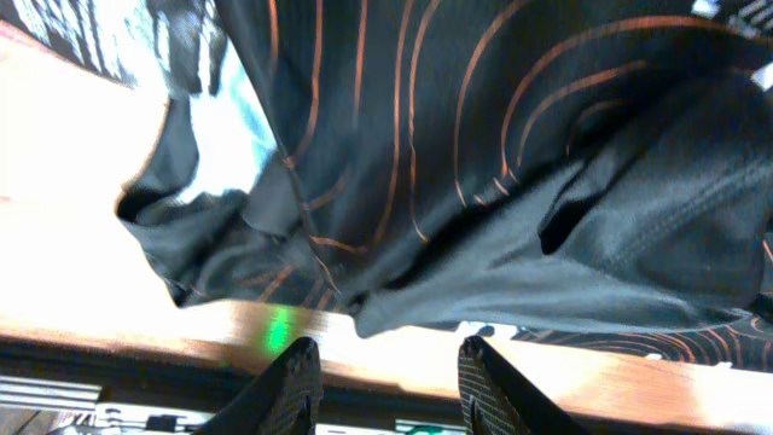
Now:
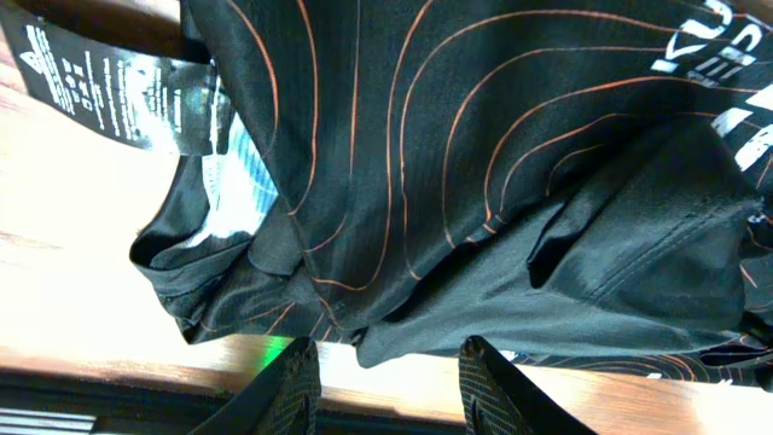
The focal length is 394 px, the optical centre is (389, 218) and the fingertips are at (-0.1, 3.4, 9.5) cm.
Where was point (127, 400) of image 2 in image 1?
[132, 372]
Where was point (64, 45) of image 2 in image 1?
out of view
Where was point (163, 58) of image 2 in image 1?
out of view
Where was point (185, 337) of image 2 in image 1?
[174, 301]
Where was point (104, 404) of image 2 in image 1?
[109, 375]
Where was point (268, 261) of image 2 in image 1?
[263, 220]
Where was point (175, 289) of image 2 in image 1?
[163, 248]
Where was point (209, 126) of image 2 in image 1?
[198, 60]
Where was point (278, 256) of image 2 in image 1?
[274, 214]
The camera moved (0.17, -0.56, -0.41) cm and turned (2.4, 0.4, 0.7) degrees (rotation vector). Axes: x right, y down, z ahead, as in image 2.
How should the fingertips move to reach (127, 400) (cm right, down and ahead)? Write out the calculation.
In image 1: (132, 372)
Lens distortion: small
Corrected for the turn = (132, 372) rotated by (-2.4, -0.4, -0.7) degrees = (125, 395)
Parallax in y = 395 - 400 = -5 px, too small to triangulate
Estimated depth ≈ 25.1 cm
Right of the camera ≈ -17.0 cm
Down from the camera ≈ 11.8 cm
From the fingertips = (right, down, depth) - fingertips = (-17.0, 11.8, 25.1) - (-0.1, 3.4, 9.5) = (-16.9, 8.4, 15.6) cm
Between the fingers? no
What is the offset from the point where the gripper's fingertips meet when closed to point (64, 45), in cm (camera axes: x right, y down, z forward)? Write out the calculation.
In image 1: out of view, so can't triangulate
Estimated depth ≈ 9.6 cm
Right of the camera ≈ -8.1 cm
Down from the camera ≈ -4.3 cm
From the fingertips = (right, down, depth) - fingertips = (-8.1, -4.3, 9.6) - (-0.1, 3.4, 9.5) = (-8.0, -7.7, 0.1) cm
Between the fingers? no
